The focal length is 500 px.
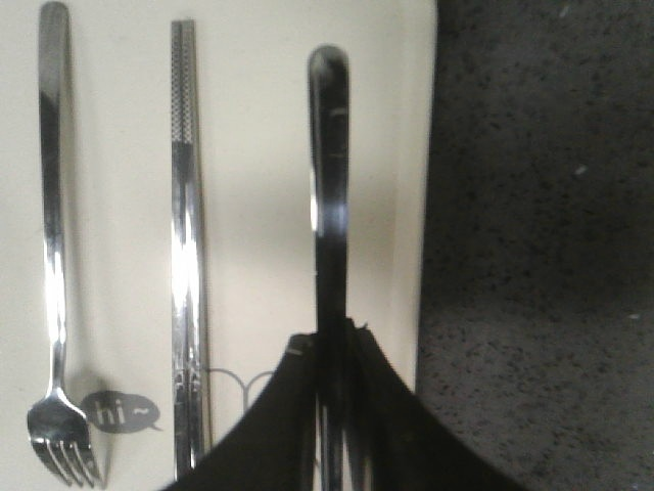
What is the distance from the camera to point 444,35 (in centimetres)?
16.8

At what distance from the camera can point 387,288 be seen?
0.182m

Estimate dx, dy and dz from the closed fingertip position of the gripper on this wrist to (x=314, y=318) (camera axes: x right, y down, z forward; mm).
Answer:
(-7, 0, 70)

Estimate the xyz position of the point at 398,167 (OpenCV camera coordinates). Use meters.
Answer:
(0.026, -0.023, 0.174)

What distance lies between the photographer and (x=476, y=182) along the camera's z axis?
0.574 feet

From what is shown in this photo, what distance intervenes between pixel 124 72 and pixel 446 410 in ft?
0.554

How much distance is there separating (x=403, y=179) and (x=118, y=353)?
0.127 metres

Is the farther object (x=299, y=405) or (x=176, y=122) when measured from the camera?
(x=176, y=122)

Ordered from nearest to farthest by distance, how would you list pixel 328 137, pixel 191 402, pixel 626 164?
pixel 328 137
pixel 626 164
pixel 191 402

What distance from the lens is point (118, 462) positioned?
0.204 m

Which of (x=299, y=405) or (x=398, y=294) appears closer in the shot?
(x=299, y=405)

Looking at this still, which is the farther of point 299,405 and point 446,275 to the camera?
point 446,275

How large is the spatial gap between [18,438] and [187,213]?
119 mm

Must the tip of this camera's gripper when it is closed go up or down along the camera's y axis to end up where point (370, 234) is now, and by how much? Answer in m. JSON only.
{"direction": "up", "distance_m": 0.032}

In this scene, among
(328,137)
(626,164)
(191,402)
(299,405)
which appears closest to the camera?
(299,405)

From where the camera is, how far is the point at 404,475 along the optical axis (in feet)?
0.208

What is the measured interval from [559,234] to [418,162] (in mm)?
57

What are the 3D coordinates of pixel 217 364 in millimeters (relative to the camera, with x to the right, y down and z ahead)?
(-41, 50, 193)

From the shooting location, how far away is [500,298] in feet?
0.594

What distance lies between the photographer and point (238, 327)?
19.0 cm

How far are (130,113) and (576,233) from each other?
161 mm

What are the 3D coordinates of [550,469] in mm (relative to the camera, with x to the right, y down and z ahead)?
(85, 88, 190)

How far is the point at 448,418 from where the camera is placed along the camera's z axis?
191 millimetres

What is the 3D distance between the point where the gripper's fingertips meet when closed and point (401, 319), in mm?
66

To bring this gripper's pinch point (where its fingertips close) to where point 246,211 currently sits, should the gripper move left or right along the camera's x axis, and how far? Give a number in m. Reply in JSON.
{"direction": "left", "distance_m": 0.031}

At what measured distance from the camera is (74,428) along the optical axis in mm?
187
